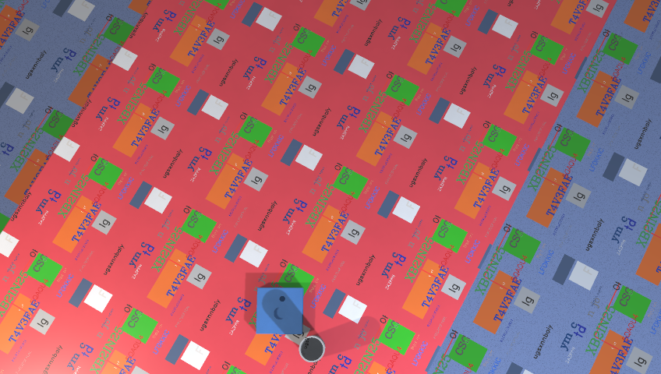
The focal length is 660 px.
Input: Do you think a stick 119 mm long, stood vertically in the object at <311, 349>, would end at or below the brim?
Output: No.
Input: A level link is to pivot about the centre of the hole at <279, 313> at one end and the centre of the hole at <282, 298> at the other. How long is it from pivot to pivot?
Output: 22 mm.
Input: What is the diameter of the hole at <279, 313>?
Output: 18 mm.
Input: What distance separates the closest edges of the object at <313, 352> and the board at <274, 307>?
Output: 8 mm.
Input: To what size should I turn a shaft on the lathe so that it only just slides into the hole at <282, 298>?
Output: 9 mm.
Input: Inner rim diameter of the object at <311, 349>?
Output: 32 mm.
